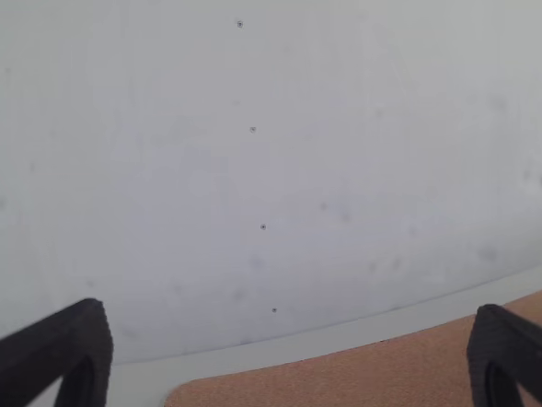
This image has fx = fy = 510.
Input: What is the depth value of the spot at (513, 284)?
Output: 53.5 cm
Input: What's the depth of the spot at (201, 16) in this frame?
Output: 64.4 cm
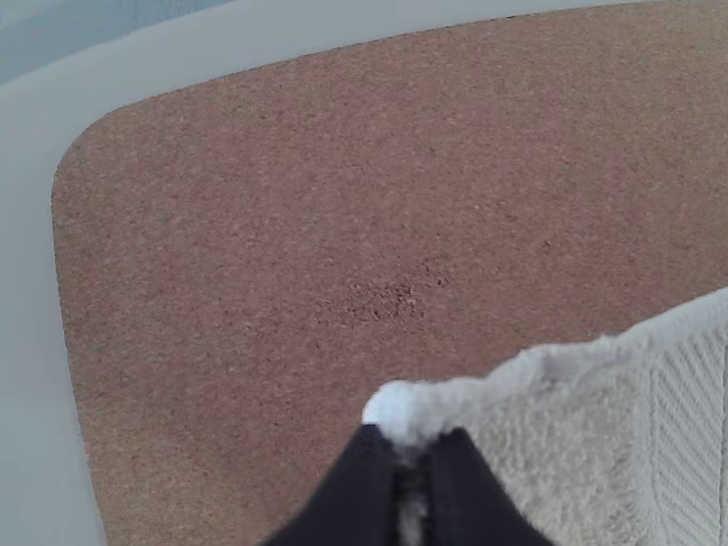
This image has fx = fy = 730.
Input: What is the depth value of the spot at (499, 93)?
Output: 29.6 cm
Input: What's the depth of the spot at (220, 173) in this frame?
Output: 28.5 cm
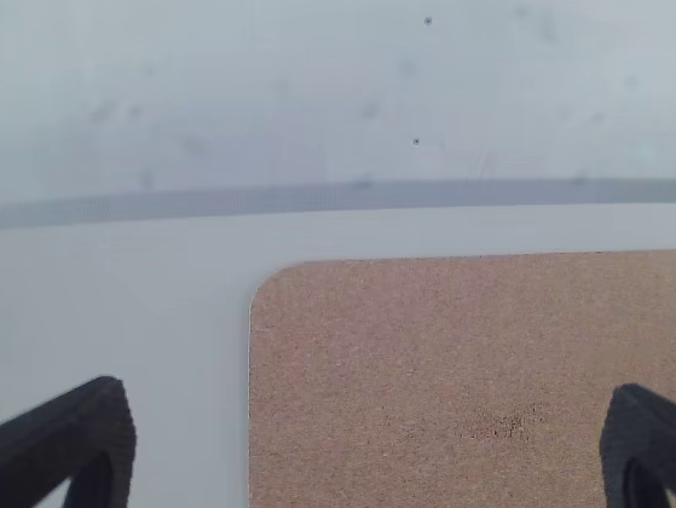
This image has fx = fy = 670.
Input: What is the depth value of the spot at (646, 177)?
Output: 77.0 cm
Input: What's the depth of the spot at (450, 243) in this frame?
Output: 41.3 cm
